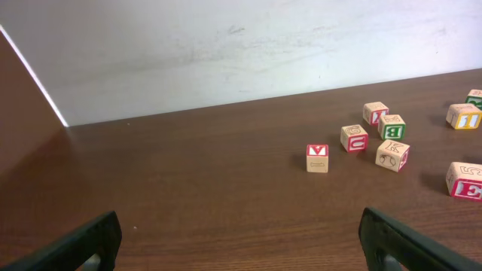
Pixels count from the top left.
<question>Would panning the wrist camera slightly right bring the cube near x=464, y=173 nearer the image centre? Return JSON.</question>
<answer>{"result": "yes"}</answer>
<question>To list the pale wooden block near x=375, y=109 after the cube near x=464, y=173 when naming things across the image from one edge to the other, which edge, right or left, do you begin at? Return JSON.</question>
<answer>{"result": "right"}</answer>
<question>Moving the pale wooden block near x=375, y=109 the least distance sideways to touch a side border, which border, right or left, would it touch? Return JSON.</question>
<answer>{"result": "right"}</answer>
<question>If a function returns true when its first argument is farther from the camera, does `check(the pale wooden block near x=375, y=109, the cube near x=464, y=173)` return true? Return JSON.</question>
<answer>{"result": "yes"}</answer>
